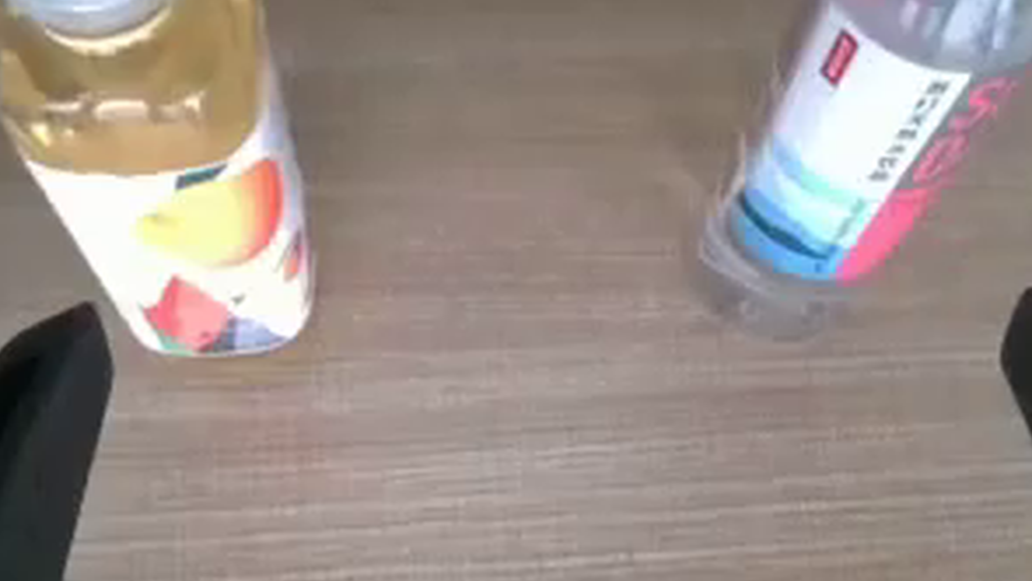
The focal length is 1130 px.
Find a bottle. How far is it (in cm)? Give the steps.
Location: (928, 33)
Endpoints: (816, 0), (1013, 83)
Size in pixels = sqrt((1013 - 816)^2 + (83 - 0)^2) = 214 px
Physical size: about 4.7 cm
Depth = focal length * physical size / size in pixels = 1130 * 4.7 / 214 = 24.8 cm
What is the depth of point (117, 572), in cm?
34.2
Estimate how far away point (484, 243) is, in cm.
38.7
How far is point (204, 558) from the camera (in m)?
0.344
